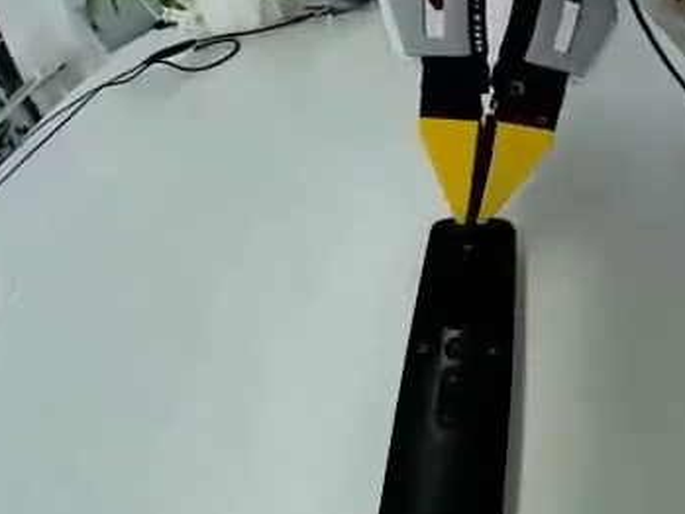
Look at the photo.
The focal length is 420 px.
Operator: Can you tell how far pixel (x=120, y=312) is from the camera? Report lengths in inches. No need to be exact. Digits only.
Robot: 9
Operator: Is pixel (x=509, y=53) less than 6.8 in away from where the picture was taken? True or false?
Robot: True
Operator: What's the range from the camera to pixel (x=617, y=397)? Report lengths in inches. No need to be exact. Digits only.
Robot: 5
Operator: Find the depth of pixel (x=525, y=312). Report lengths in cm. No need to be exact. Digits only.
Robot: 16
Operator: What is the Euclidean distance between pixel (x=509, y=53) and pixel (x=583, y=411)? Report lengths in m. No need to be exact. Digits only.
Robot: 0.13
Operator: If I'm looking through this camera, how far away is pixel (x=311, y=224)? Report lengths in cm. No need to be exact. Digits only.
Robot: 22
